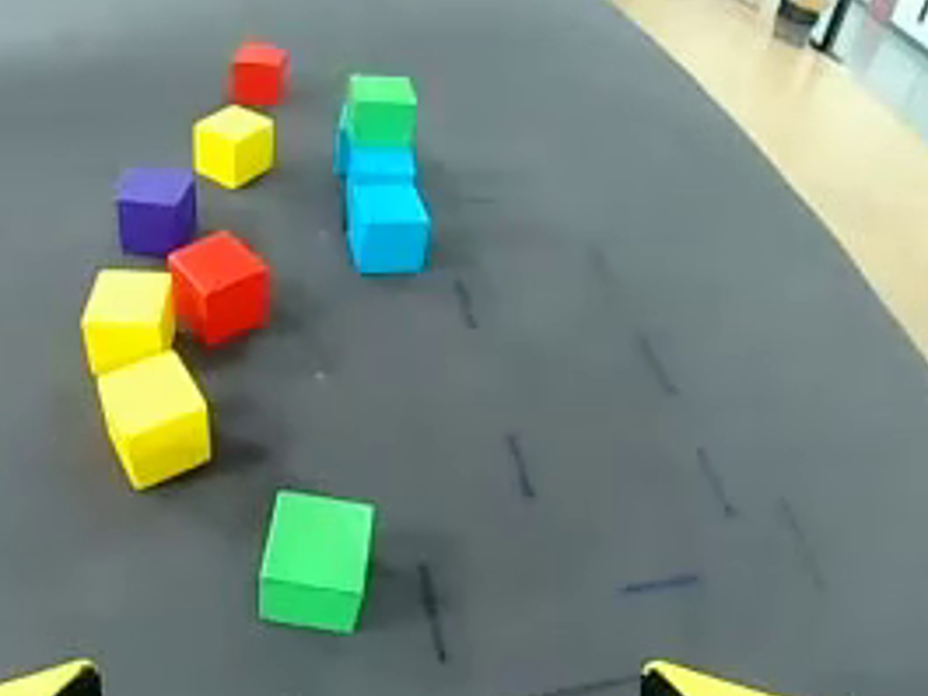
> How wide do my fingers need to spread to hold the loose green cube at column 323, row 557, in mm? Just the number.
30
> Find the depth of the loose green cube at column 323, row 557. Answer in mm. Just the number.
207
